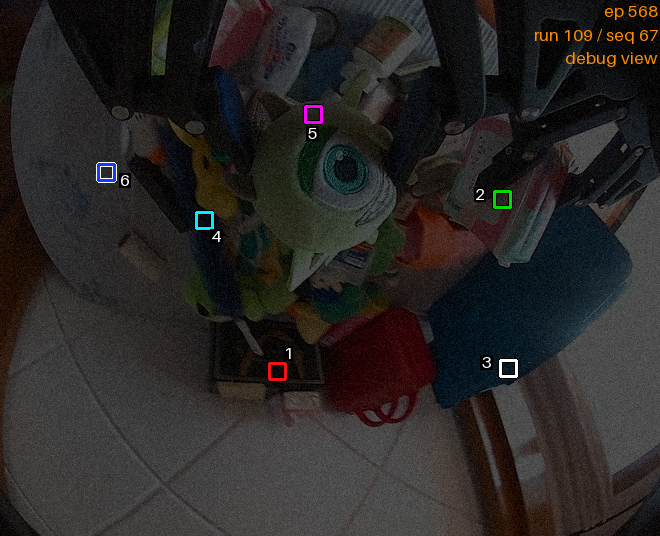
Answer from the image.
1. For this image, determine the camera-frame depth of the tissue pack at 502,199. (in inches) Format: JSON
{"result_in": 5}
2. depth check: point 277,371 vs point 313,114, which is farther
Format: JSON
{"result": "point 277,371"}
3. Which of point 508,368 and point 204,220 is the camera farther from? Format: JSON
{"result": "point 508,368"}
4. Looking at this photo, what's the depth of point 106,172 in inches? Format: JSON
{"result_in": 11}
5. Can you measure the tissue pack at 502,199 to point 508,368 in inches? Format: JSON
{"result_in": 20}
